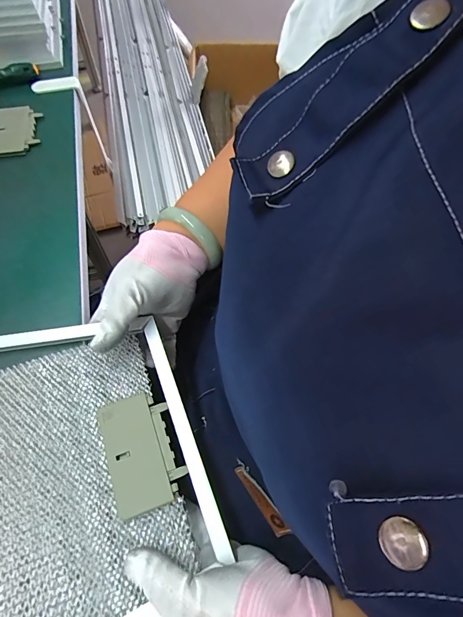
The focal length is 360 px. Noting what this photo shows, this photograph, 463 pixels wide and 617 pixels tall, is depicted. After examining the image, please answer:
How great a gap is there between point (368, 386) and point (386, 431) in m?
0.017

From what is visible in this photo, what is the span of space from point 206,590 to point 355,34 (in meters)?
0.301

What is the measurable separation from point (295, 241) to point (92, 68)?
1833mm

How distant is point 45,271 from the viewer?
1.225ft

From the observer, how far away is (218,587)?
210mm

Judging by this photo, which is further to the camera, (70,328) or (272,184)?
(70,328)

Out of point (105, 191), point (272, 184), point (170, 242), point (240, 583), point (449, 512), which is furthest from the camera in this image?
point (105, 191)

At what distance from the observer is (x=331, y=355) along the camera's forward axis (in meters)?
0.151

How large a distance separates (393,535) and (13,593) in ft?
0.847

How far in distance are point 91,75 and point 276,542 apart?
187.2 cm

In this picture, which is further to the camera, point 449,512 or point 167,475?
point 167,475

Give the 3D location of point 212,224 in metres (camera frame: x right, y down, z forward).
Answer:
(-0.018, -0.077, 0.336)

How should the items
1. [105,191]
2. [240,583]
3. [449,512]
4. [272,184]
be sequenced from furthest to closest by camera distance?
1. [105,191]
2. [240,583]
3. [272,184]
4. [449,512]

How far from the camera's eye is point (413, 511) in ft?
0.388

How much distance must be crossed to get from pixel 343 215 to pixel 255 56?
105.7 centimetres

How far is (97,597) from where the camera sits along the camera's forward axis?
23.7 cm

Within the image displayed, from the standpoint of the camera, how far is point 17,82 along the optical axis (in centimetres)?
49.1

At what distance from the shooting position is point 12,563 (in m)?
0.244

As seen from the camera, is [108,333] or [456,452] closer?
[456,452]

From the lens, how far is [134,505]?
0.260 meters

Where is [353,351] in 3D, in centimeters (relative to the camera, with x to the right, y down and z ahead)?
(4.9, 1.7, 14.6)

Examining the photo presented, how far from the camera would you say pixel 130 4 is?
945mm

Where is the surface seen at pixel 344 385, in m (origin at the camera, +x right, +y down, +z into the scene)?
(0.046, 0.031, 0.147)
